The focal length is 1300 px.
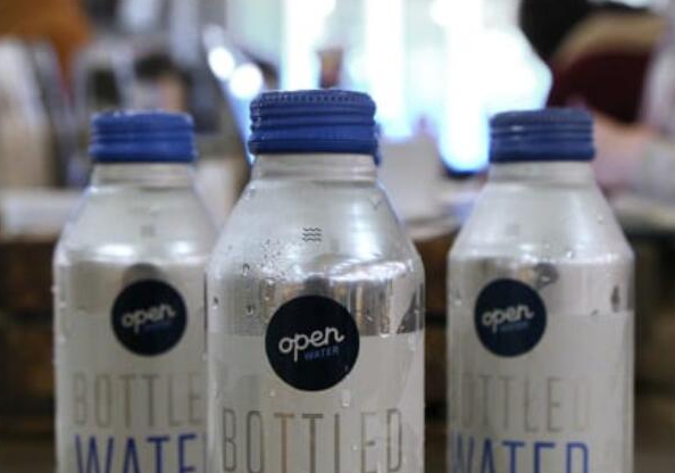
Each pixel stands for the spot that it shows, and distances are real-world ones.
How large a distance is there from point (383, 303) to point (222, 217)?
0.85 m

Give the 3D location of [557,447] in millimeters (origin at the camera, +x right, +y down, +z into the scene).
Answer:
(104, 99, 607)

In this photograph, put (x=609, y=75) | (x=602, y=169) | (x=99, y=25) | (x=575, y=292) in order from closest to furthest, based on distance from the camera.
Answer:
(x=575, y=292)
(x=602, y=169)
(x=609, y=75)
(x=99, y=25)

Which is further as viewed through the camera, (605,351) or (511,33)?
(511,33)

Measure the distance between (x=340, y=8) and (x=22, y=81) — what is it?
341 inches

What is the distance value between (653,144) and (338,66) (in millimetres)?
813

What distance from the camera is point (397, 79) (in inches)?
408

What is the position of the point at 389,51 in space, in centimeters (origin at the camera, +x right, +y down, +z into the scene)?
(42, -149, 1055)

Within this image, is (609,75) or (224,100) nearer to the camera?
(224,100)

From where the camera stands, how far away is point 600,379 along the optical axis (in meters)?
0.61

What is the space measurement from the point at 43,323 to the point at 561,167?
0.71m

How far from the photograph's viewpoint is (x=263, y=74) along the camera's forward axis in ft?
7.14

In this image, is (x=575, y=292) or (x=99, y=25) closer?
(x=575, y=292)

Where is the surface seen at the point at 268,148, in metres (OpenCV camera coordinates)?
(-0.03, -0.04, 0.52)

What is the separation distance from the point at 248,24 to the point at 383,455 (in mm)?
10595

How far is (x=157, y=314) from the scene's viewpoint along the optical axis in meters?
0.62

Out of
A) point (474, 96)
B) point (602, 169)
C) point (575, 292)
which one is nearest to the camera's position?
point (575, 292)

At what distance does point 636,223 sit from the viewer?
1.44m

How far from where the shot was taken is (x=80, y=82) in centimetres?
243

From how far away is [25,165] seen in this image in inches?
87.5

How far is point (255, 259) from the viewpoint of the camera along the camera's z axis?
19.9 inches

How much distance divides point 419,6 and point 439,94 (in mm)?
763

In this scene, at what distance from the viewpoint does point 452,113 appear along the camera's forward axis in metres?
9.87
